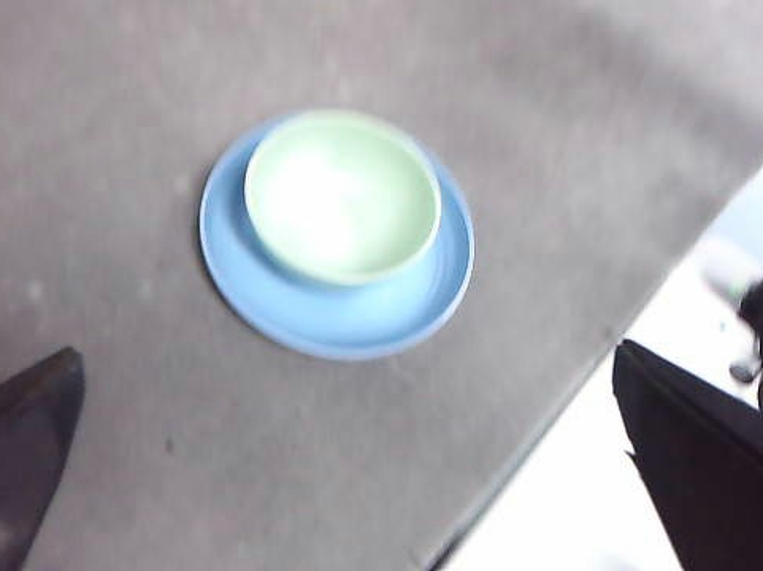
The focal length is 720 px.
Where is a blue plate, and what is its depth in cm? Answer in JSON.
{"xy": [379, 318], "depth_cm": 50.3}
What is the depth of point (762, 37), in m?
0.793
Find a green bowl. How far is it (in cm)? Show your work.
Position in the image: (341, 186)
Edge pixels: (245, 197), (440, 197)
Span in the image = 440 - 245 = 195 px
Physical span ≈ 14.1 cm
Depth = focal length * physical span / span in the image = 720 * 14.1 / 195 = 52.1 cm
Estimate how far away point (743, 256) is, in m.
0.604
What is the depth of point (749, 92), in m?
0.735
